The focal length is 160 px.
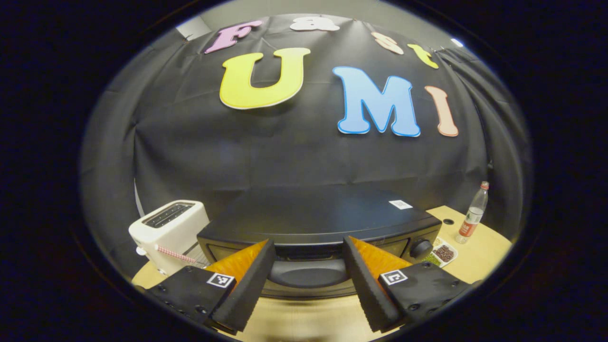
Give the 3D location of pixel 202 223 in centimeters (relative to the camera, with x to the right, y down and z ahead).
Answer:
(-26.5, 14.7, 30.9)

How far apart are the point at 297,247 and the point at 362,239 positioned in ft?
0.24

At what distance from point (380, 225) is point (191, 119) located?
0.65 metres

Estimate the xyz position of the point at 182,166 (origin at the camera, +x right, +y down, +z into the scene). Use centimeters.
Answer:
(-46.2, -3.5, 44.1)

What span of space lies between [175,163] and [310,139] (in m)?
0.53

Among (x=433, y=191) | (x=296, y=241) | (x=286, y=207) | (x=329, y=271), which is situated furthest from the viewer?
(x=433, y=191)

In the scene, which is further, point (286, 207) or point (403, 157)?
point (403, 157)

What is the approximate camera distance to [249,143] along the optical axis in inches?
17.65

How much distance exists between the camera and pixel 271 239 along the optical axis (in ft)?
0.48

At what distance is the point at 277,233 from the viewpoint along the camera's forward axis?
17.3 cm

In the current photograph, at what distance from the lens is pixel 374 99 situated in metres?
0.44

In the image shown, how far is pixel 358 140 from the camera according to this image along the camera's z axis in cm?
46.5

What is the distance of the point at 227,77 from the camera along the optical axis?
1.316 ft

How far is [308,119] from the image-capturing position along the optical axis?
0.45 meters

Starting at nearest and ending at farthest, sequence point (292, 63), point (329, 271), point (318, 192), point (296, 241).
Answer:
point (329, 271)
point (296, 241)
point (318, 192)
point (292, 63)

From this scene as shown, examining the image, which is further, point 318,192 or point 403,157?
point 403,157

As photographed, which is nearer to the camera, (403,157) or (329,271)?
(329,271)

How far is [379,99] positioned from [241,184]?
595mm

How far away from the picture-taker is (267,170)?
0.47 m

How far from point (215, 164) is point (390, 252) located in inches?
21.13

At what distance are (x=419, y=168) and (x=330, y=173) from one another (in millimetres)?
386

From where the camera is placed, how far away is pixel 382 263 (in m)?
0.08

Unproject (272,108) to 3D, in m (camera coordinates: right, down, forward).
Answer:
(-0.101, -0.235, 0.433)
